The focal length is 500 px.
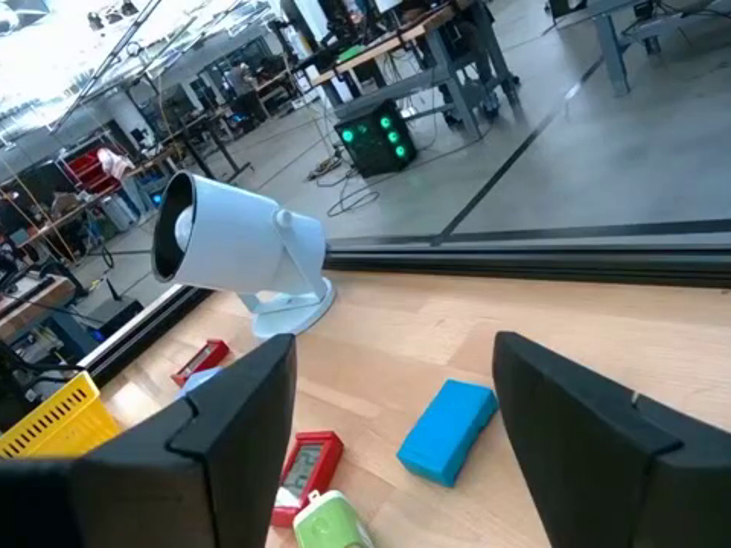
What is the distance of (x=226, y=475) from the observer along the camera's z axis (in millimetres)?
64

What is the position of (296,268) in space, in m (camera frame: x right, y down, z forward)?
(-0.070, -0.005, 0.498)

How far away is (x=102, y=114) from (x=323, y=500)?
480.6 cm

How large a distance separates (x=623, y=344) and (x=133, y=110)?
4882 mm

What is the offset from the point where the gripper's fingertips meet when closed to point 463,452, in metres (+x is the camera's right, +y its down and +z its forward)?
(0.047, 0.083, 0.172)

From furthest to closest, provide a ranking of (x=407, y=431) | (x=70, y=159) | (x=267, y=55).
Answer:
(x=267, y=55) → (x=70, y=159) → (x=407, y=431)

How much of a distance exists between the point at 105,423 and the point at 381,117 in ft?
10.943

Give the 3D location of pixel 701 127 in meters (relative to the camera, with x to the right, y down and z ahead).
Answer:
(1.441, -0.631, 2.131)

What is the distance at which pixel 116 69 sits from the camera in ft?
13.759

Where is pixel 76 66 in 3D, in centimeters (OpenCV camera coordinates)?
(-240.3, -173.2, 402.4)

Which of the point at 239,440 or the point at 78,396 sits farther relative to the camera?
the point at 78,396

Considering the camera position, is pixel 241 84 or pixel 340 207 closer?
pixel 340 207

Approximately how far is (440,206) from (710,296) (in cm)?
259.3

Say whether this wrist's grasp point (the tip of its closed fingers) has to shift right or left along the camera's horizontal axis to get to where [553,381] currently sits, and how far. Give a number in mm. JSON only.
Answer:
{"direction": "right", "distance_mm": 22}

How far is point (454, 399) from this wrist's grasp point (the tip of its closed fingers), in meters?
0.208

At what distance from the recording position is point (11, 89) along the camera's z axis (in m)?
3.794

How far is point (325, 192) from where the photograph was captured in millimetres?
4184

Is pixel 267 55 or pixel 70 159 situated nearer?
pixel 70 159

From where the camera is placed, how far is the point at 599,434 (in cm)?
6.9

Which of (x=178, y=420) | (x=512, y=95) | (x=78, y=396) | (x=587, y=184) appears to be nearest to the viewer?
(x=178, y=420)

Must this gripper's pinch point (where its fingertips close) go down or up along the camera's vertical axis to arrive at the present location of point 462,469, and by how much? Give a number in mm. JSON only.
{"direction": "down", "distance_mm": 92}

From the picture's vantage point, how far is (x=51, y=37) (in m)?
3.877

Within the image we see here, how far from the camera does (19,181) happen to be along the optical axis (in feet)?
12.870

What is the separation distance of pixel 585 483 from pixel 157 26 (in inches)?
200.95

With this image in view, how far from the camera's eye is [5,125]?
3808 millimetres

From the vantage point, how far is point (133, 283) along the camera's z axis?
161.46 inches

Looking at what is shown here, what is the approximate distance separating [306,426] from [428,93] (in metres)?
3.924
